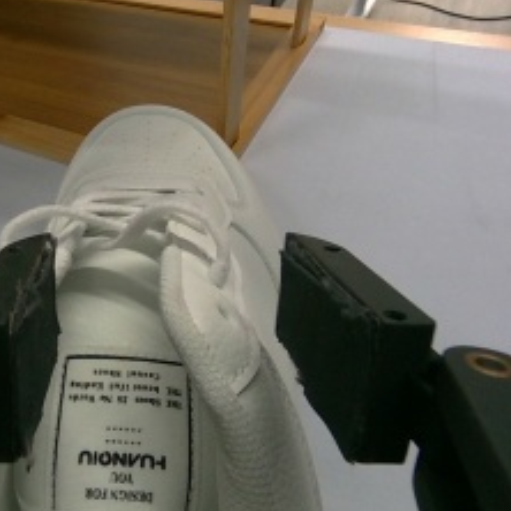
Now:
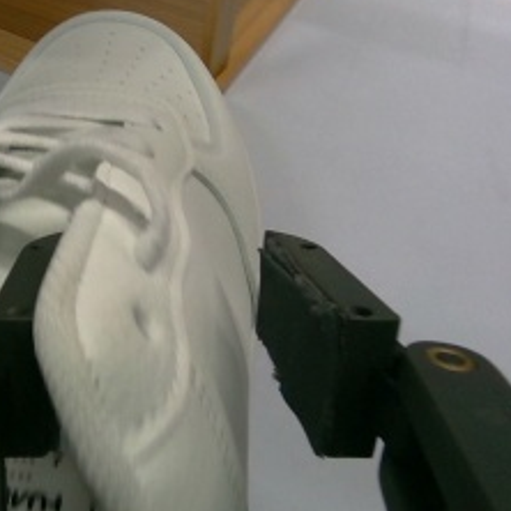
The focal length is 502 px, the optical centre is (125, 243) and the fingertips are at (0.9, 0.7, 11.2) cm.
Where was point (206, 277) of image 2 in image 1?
[253, 298]
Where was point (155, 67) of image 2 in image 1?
[187, 147]
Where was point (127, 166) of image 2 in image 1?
[189, 222]
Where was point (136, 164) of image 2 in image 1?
[192, 218]
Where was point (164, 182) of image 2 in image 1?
[214, 230]
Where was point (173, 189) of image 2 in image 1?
[223, 237]
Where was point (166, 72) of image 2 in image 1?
[197, 150]
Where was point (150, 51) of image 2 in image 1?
[181, 135]
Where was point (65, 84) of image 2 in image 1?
[121, 165]
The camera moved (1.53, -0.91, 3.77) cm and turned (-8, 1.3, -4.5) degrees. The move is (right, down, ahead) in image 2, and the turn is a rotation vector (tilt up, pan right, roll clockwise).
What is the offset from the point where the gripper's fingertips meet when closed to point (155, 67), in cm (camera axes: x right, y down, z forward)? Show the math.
Match in image 1: (187, 147)
Lens distortion: small
With the camera's turn undone = (187, 147) rotated by (8, -1.3, 4.5) degrees = (188, 77)
Parallax in x = 188 - 155 = 33 px
Pixels from centre = 188 - 125 = 63 px
Depth = (focal length × move right - pixels from centre × move ahead) / parallax = (502 × 1.53 - 63 × 3.77) / 33 = (768.06 - 237.51) / 33 = 530.55 / 33 = 16.1 cm
Right of the camera = (x - centre x) × depth / focal length = (155 - 125) × 16.1 / 502 = 1.0 cm
Down from the camera = (y - centre y) × depth / focal length = (67 - 243) × 16.1 / 502 = -5.6 cm
From the fingertips = (right, down, depth) - fingertips = (1.0, -5.6, 16.1) - (0.9, 0.7, 11.2) = (0.1, -6.3, 4.9) cm
Between the fingers? no
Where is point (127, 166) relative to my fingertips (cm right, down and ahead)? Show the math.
Match in image 1: (189, 222)
Lens distortion: small
With the camera's turn undone = (189, 222) rotated by (8, -1.3, 4.5) degrees = (183, 156)
Parallax in x = 183 - 127 = 56 px
Pixels from centre = 183 - 125 = 58 px
Depth = (focal length × move right - pixels from centre × move ahead) / parallax = (502 × 1.53 - 58 × 3.77) / 56 = (768.06 - 218.66) / 56 = 549.4 / 56 = 9.8 cm
Right of the camera = (x - centre x) × depth / focal length = (127 - 125) × 9.8 / 502 = 0.0 cm
Down from the camera = (y - centre y) × depth / focal length = (166 - 243) × 9.8 / 502 = -1.5 cm
From the fingertips = (right, down, depth) - fingertips = (0.0, -1.5, 9.8) - (0.9, 0.7, 11.2) = (-0.9, -2.2, -1.4) cm
Between the fingers? no
